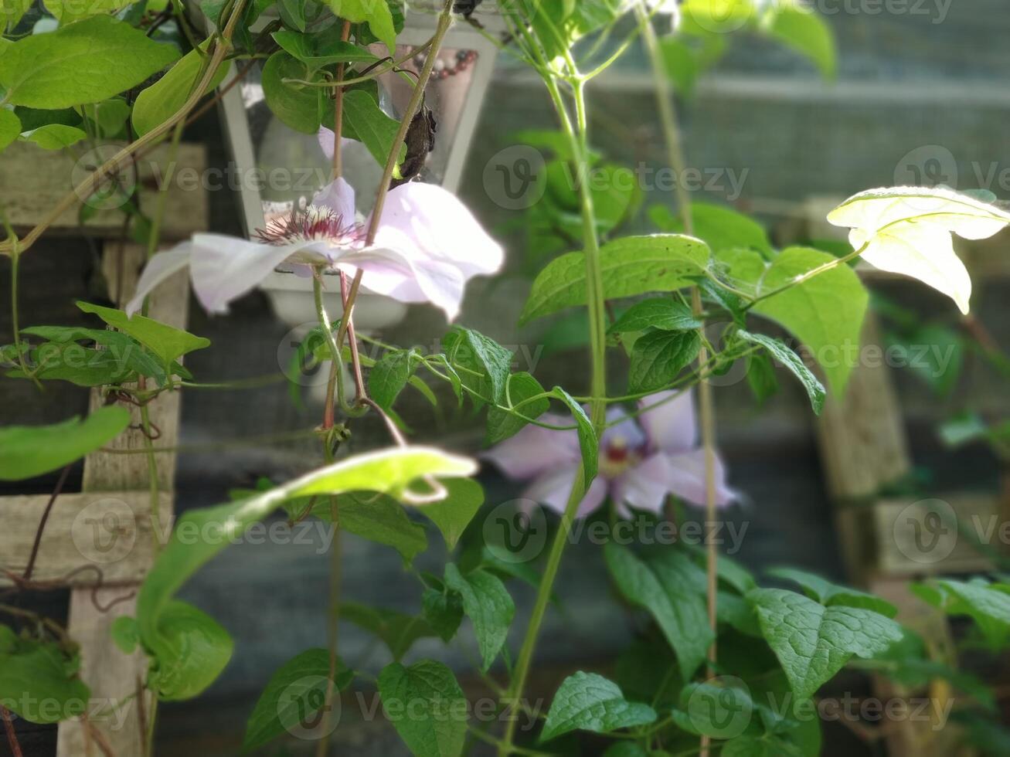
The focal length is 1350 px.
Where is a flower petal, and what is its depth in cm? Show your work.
Position in the image: (408, 277)
Endpoints: (341, 257), (461, 293)
Size in the image = sqrt((461 - 341)**2 + (293 - 257)**2) = 125 px
True size ~ 3.9 cm
Distance from the camera = focal length * true size / size in the image = 1350 * 3.9 / 125 = 42.1 cm
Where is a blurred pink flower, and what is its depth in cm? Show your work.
Position in the image: (335, 242)
Endpoints: (144, 269), (493, 239)
Size in the image = sqrt((493 - 144)**2 + (269 - 239)**2) = 350 px
True size ~ 11.1 cm
Distance from the camera = focal length * true size / size in the image = 1350 * 11.1 / 350 = 42.8 cm
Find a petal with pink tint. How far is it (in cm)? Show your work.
Position in the image: (436, 229)
Endpoints: (385, 204), (503, 262)
Size in the image = sqrt((503 - 385)**2 + (262 - 204)**2) = 131 px
True size ~ 4.3 cm
Distance from the camera = focal length * true size / size in the image = 1350 * 4.3 / 131 = 44.3 cm
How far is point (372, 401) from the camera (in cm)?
42.9
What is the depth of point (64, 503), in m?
0.500
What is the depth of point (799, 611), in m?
0.474
